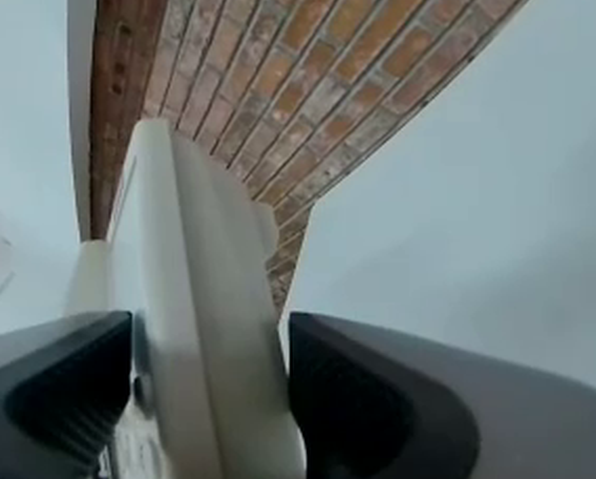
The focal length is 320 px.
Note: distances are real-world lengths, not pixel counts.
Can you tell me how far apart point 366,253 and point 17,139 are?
107.0cm

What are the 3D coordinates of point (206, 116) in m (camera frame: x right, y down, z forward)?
(-0.211, -0.290, 0.693)

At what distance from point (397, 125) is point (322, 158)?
0.616ft

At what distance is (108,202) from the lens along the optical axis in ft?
3.805

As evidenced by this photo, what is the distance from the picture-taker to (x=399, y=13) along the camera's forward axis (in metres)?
0.439

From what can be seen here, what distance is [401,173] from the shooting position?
58.1cm

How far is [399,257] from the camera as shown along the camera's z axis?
1.669 feet

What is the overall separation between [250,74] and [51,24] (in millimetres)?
424

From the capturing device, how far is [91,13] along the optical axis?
1.441ft

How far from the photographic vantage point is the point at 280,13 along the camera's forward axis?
0.468 meters

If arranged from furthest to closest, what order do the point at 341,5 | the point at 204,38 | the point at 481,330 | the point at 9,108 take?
the point at 9,108
the point at 204,38
the point at 341,5
the point at 481,330

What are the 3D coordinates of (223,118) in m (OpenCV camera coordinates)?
(-0.167, -0.280, 0.689)

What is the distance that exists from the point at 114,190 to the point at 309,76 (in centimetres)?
89.5

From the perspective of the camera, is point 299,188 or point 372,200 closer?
point 372,200

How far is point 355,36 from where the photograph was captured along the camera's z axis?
0.484 meters

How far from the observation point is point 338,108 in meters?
0.609

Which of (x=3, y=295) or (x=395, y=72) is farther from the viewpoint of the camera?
(x=3, y=295)

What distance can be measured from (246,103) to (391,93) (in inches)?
11.87

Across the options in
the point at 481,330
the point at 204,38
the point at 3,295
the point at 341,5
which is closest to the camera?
the point at 481,330

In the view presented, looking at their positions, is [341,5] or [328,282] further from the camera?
[328,282]

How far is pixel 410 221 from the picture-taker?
51.8cm

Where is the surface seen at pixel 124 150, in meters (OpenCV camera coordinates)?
(-0.538, -0.267, 0.864)

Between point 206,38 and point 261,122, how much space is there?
0.224 m
